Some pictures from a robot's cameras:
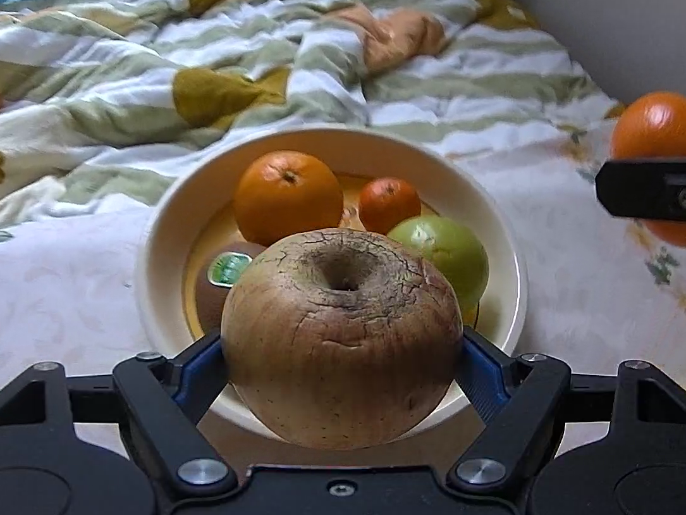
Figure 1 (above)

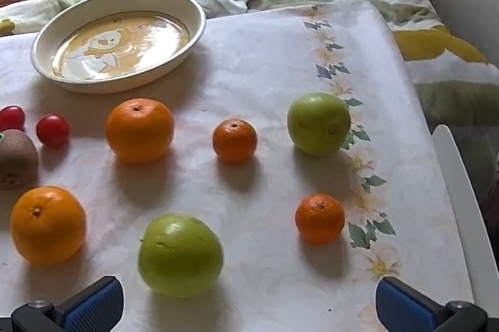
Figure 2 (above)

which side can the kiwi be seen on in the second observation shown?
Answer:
left
